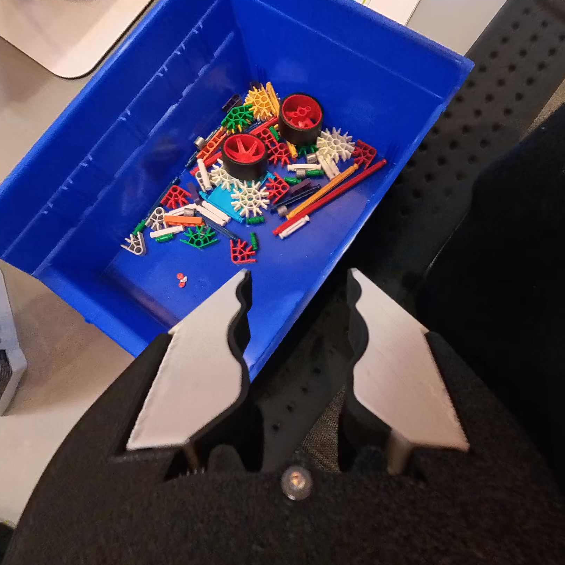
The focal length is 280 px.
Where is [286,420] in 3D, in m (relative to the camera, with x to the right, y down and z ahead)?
(0.005, 0.128, 0.250)

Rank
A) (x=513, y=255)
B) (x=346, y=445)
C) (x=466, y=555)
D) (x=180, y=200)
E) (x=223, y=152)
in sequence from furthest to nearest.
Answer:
(x=180, y=200) > (x=223, y=152) > (x=346, y=445) > (x=513, y=255) > (x=466, y=555)

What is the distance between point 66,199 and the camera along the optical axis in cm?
23.6

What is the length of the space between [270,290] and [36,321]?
0.764 ft

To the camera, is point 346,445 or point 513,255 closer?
point 513,255

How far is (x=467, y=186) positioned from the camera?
0.902ft

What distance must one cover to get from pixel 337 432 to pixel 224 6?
15.05 inches

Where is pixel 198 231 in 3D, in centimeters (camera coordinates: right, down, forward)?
(-8.0, -4.8, 28.6)

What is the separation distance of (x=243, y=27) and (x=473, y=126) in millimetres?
238

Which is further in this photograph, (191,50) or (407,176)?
(407,176)

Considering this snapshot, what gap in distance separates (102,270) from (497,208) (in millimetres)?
337

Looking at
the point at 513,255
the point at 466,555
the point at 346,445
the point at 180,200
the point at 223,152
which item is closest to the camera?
the point at 466,555

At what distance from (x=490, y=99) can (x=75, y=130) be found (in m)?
0.375

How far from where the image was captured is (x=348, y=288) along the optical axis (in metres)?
0.135

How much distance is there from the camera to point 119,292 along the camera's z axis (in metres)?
0.287

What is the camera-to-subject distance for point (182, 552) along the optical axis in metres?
0.041

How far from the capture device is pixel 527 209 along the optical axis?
0.473 feet

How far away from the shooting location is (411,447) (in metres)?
0.057

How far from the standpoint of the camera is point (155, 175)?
0.285m

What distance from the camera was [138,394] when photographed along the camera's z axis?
73 millimetres

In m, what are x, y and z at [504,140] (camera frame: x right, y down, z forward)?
(0.228, -0.143, 0.280)

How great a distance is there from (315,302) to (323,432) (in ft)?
0.406

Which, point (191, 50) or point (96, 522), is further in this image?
point (191, 50)
